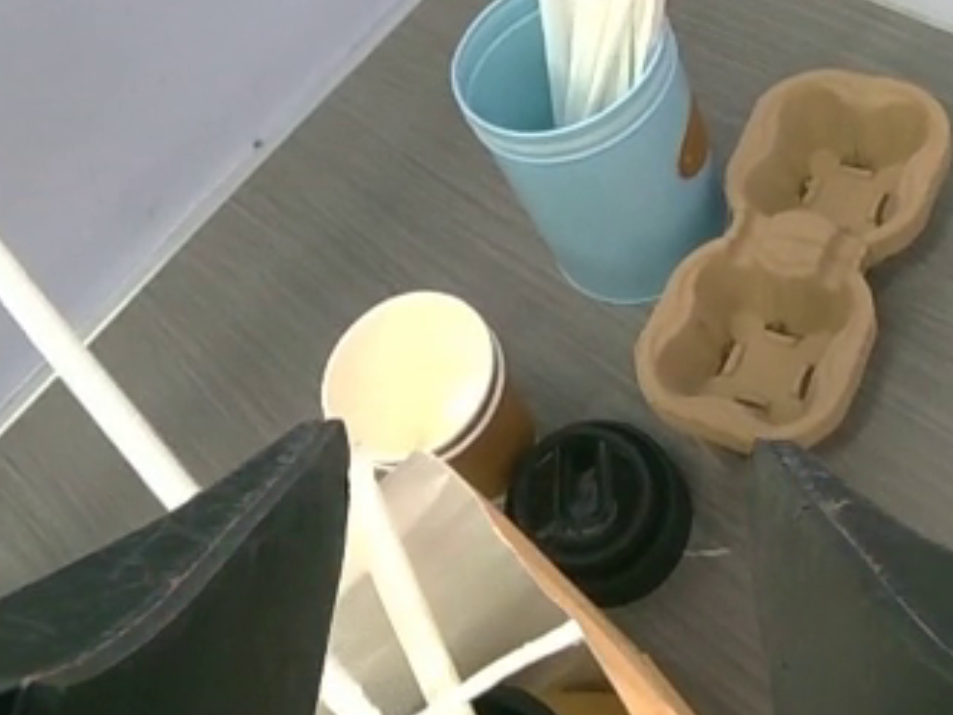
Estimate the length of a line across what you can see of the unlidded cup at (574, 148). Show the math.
True size ≈ 10.1 cm
Edges: (514, 186), (684, 81)
Size in pixels = √((684 − 514)² + (186 − 81)²) = 200 px
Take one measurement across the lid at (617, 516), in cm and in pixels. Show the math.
True size ≈ 8.9 cm
Edges: (541, 440), (670, 568)
Size in pixels = √((670 − 541)² + (568 − 440)²) = 182 px
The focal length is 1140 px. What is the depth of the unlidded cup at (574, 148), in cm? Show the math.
Distance from the camera = focal length × true size ÷ size in pixels = 1140 × 10.1 ÷ 200 = 57.6 cm
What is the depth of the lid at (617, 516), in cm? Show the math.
Distance from the camera = focal length × true size ÷ size in pixels = 1140 × 8.9 ÷ 182 = 55.7 cm
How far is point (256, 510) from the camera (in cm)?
11.0
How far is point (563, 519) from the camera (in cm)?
54.7
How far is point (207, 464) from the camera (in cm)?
68.1
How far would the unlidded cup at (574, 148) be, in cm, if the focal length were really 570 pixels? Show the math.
Distance from the camera = focal length × true size ÷ size in pixels = 570 × 10.1 ÷ 200 = 28.8 cm
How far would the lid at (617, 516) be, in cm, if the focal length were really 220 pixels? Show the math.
Distance from the camera = focal length × true size ÷ size in pixels = 220 × 8.9 ÷ 182 = 10.8 cm
